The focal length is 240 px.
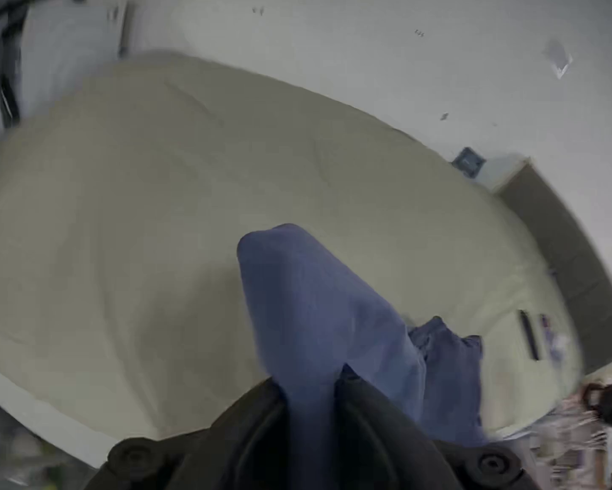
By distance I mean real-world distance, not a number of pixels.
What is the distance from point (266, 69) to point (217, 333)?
1077mm

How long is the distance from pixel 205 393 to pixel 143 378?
0.06 m

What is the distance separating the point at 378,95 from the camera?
36.60 inches

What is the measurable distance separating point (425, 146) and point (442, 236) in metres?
0.71

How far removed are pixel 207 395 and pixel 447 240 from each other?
0.55 metres

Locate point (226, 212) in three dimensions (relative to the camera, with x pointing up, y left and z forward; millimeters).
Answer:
(45, 108, 315)

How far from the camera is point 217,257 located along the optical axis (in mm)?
272

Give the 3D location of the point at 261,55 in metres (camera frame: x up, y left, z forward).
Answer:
(0.816, 0.199, 0.823)

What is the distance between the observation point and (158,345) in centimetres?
19.2

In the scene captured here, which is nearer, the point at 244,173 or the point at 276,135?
the point at 244,173

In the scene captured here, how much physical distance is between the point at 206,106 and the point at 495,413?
86.1cm

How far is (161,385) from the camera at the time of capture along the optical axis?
0.17 m

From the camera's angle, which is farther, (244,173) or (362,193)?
(362,193)

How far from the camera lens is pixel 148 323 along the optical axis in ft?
0.66

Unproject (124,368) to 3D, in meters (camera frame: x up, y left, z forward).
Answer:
(-0.111, 0.175, 0.165)

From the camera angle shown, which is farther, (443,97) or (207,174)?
(443,97)

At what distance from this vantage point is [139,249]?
239 millimetres

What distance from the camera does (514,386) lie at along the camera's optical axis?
0.31 metres

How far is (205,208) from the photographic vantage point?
1.004ft

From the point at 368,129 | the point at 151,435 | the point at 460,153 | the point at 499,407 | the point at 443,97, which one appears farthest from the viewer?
the point at 460,153

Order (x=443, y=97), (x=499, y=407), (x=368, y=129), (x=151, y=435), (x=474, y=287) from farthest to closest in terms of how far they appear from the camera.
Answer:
(x=443, y=97) → (x=368, y=129) → (x=474, y=287) → (x=499, y=407) → (x=151, y=435)

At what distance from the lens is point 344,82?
899 millimetres

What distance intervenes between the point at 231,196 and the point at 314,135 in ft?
1.07
